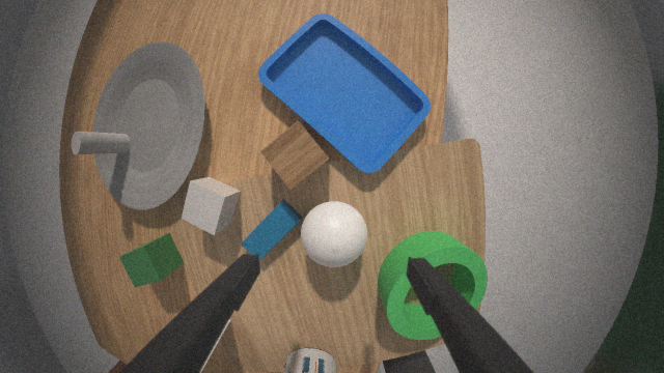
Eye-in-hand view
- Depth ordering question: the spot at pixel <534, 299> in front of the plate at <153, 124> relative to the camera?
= no
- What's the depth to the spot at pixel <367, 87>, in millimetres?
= 210
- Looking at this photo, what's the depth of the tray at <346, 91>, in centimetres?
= 21.0
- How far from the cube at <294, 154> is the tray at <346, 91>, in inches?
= 3.2
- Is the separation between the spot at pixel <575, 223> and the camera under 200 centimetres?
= yes
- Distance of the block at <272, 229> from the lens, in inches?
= 8.5
